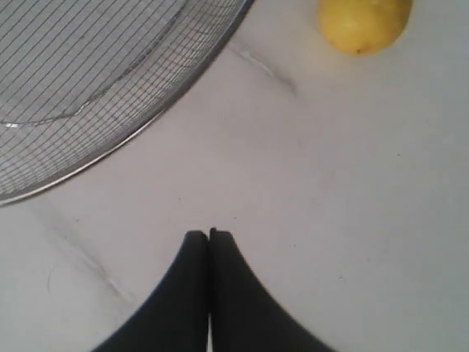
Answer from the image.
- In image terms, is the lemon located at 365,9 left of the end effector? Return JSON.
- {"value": false}
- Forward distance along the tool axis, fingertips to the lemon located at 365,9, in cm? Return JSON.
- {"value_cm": 14.9}
